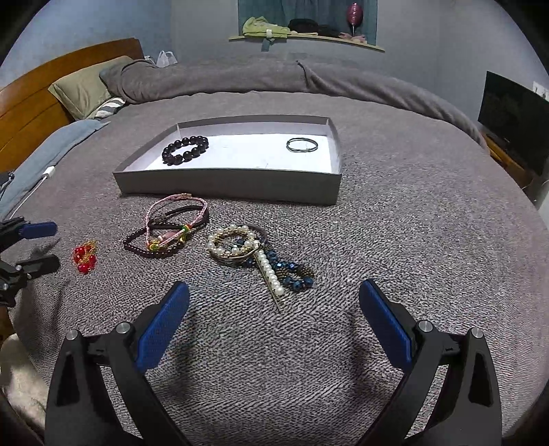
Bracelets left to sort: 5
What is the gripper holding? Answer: The gripper's blue-tipped jaws are open and holding nothing.
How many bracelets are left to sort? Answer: There are 5 bracelets left to sort.
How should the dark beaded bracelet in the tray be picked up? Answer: Pinch it gently by one side of the loop and lift slowly so the string isn't strained.
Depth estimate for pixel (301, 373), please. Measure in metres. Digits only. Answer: 0.106
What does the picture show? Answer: A robot gripper is over a bed with a dark grey cover, where bracelets and beaded jewellery lie in and in front of a shallow grey and white tray.
